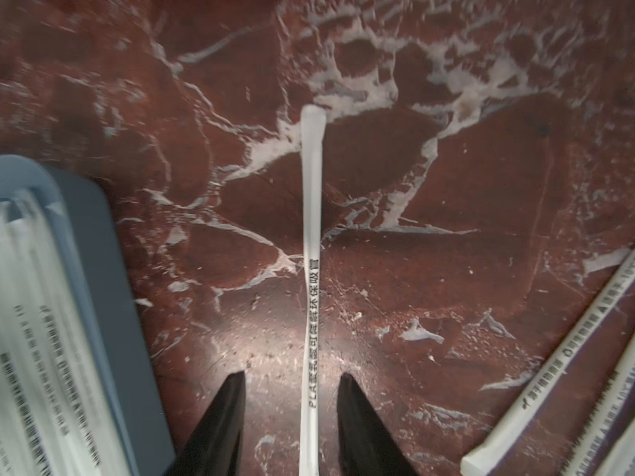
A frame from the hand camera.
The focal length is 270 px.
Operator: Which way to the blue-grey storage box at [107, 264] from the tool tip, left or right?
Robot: Left, judging by the image.
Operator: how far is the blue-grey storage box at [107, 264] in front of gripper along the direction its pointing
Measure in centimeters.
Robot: About 7.8 cm along the axis.
